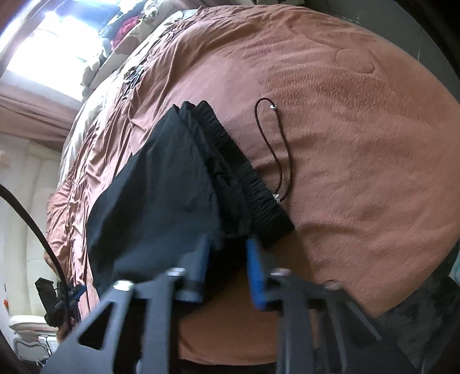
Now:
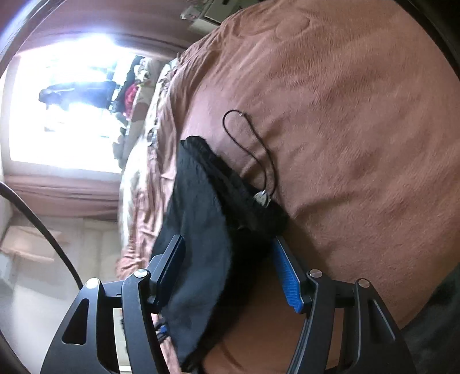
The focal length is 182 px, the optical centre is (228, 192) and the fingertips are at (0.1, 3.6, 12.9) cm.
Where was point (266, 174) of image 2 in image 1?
[282, 178]
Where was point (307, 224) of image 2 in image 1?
[308, 239]
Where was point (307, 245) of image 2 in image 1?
[300, 255]
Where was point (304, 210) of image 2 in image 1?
[311, 226]
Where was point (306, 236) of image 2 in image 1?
[303, 248]
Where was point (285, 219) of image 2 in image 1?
[289, 229]
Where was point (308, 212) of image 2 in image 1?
[313, 229]
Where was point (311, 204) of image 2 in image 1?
[319, 224]
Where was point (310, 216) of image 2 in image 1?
[314, 233]
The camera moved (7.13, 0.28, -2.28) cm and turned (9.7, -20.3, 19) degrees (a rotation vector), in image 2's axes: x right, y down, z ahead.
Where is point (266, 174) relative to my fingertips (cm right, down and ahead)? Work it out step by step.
Match in image 1: (282, 178)
Lens distortion: small
Corrected for the turn = (282, 178) rotated by (-9.7, 20.3, -19) degrees = (358, 177)
Parallax in x = 358 - 266 = 92 px
Pixels from centre = 358 - 228 = 130 px
Depth = (focal length · move right - pixels from centre · move ahead) / parallax = (182 · 7.13 - 130 · (-2.28)) / 92 = (1297.66 - (-296.4)) / 92 = 1594.06 / 92 = 17.3 cm
Right of the camera = (x - centre x) · depth / focal length = (266 - 228) · 17.3 / 182 = 3.6 cm
Down from the camera = (y - centre y) · depth / focal length = (174 - 192) · 17.3 / 182 = -1.7 cm
From the fingertips = (right, down, depth) - fingertips = (3.6, -1.7, 17.3) - (0.1, 3.6, 12.9) = (3.5, -5.3, 4.4) cm
Between the fingers? no
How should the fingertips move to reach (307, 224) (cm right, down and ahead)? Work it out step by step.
Match in image 1: (308, 239)
Lens distortion: small
Corrected for the turn = (308, 239) rotated by (-9.7, 20.3, -19) degrees = (435, 240)
Parallax in x = 435 - 307 = 128 px
Pixels from centre = 435 - 228 = 207 px
Depth = (focal length · move right - pixels from centre · move ahead) / parallax = (182 · 7.13 - 207 · (-2.28)) / 128 = (1297.66 - (-471.96)) / 128 = 1769.62 / 128 = 13.8 cm
Right of the camera ≈ 6.6 cm
Down from the camera ≈ 2.6 cm
From the fingertips = (right, down, depth) - fingertips = (6.6, 2.6, 13.8) - (0.1, 3.6, 12.9) = (6.5, -1.0, 0.9) cm
Between the fingers? no
